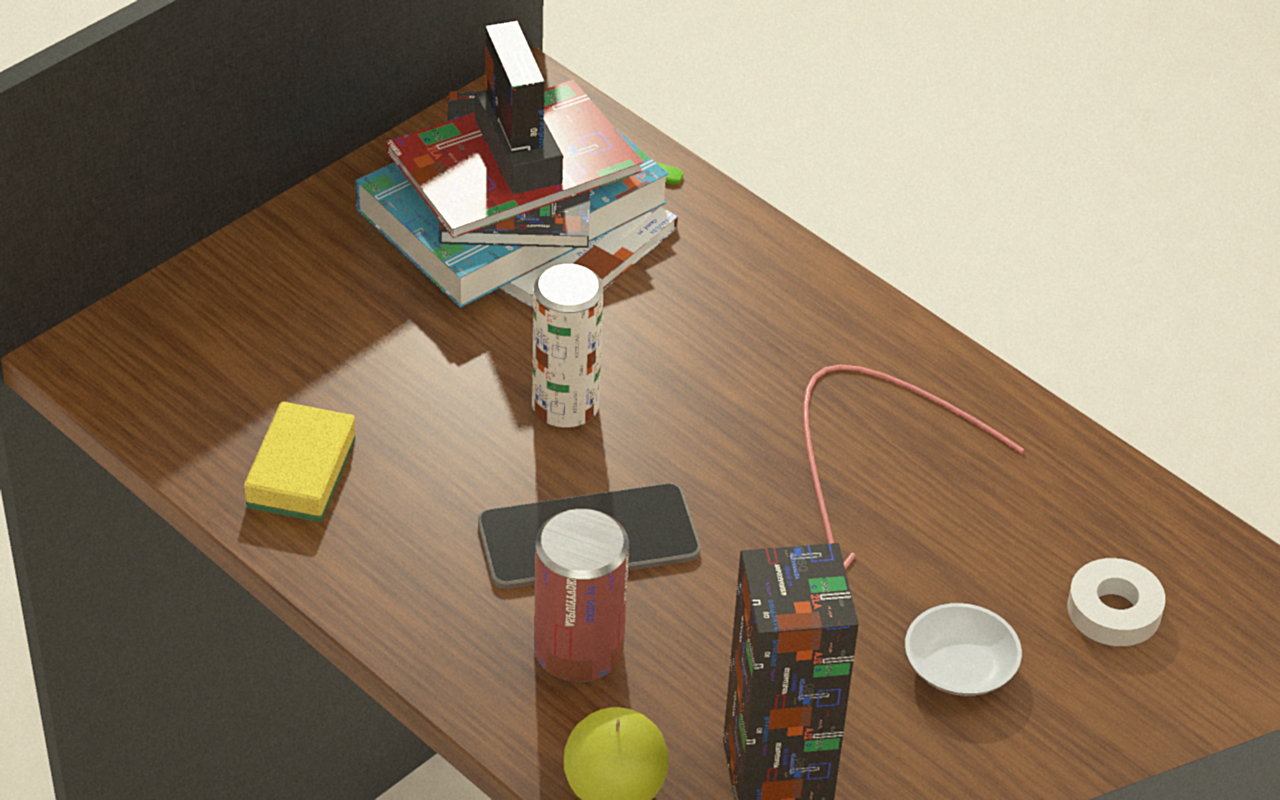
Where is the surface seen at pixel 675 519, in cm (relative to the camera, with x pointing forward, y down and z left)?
(220.9, 9.1, -2.7)

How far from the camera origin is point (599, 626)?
2.060m

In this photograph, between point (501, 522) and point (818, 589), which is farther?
point (501, 522)

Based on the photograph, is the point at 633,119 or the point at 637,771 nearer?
the point at 637,771

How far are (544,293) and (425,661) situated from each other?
0.973 ft

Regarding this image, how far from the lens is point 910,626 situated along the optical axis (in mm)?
2128

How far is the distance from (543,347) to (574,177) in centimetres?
21.6

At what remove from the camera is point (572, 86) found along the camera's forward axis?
2.468 meters

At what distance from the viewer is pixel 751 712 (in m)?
1.935

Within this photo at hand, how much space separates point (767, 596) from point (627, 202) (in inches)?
23.96

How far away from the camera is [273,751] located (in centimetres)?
294.9

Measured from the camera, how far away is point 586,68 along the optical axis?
4.058 meters

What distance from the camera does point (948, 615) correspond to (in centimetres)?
214.5

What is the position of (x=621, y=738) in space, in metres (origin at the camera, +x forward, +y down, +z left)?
(1.986, 0.232, 0.013)

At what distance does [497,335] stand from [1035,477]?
44.9 centimetres

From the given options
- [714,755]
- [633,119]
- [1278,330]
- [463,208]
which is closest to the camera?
[714,755]

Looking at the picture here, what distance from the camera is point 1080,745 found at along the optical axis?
208.1 centimetres
